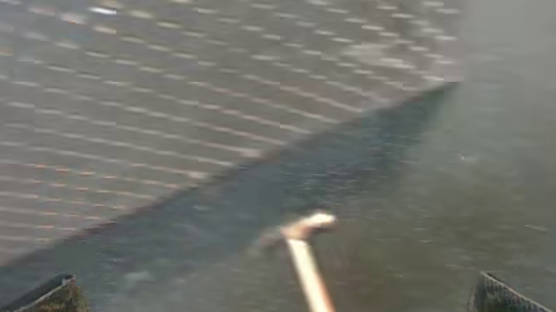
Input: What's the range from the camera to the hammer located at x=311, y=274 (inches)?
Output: 13.0 inches.
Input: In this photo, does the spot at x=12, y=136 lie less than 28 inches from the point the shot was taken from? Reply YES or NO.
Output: YES.
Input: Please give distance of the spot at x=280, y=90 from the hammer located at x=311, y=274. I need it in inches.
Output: 5.9 inches.
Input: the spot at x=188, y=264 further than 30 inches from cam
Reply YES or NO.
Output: NO.
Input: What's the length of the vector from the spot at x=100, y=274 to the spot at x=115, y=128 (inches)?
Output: 5.3 inches.
